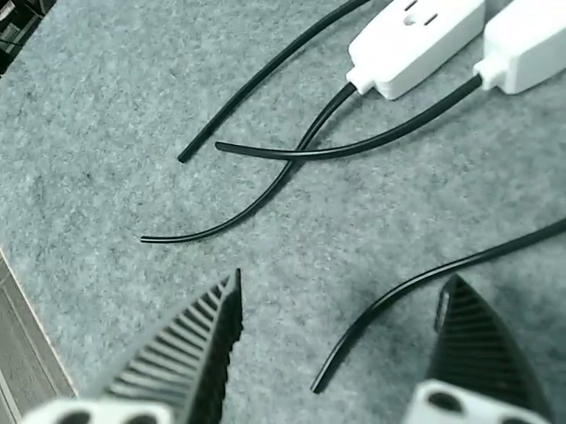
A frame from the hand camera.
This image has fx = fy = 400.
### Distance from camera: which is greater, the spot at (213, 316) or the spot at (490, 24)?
spot at (490, 24)

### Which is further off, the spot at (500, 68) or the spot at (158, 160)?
spot at (158, 160)

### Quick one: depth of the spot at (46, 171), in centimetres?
24.1

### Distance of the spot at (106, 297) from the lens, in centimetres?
19.6

